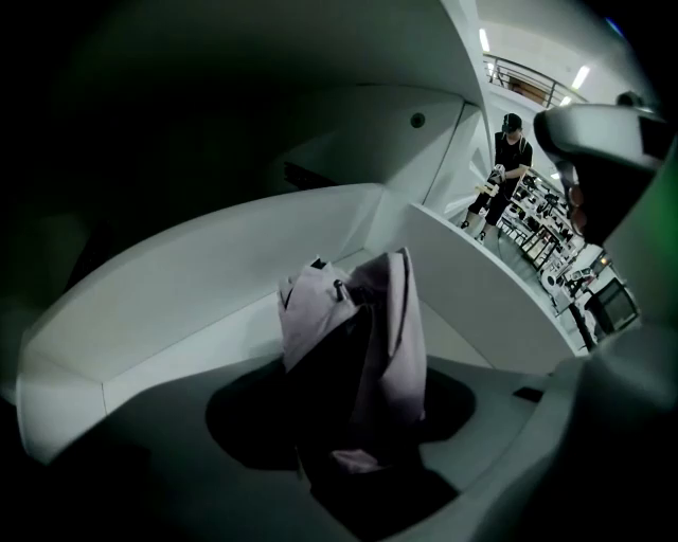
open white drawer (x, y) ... (201, 291)
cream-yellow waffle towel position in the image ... Not visible
